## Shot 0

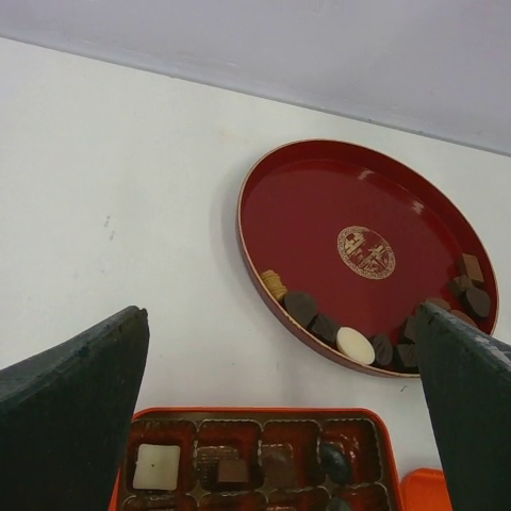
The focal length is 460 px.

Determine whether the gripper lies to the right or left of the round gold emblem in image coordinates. left
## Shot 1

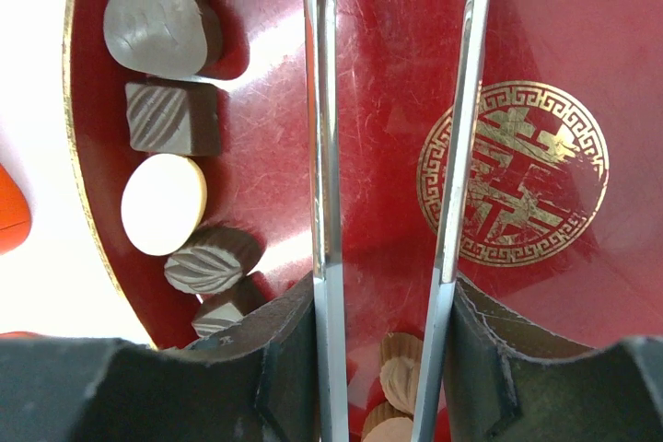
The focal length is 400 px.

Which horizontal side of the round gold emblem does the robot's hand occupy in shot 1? left
